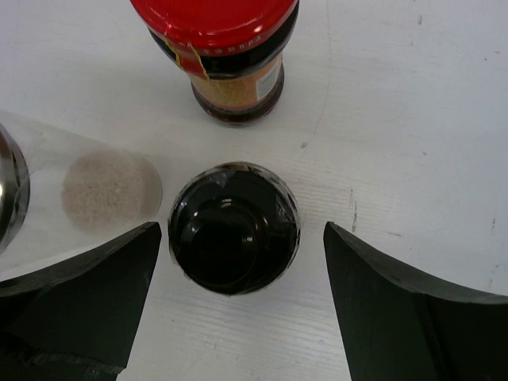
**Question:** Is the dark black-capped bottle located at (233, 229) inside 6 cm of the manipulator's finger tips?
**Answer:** yep

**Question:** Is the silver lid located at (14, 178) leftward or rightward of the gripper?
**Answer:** Left for the silver lid located at (14, 178).

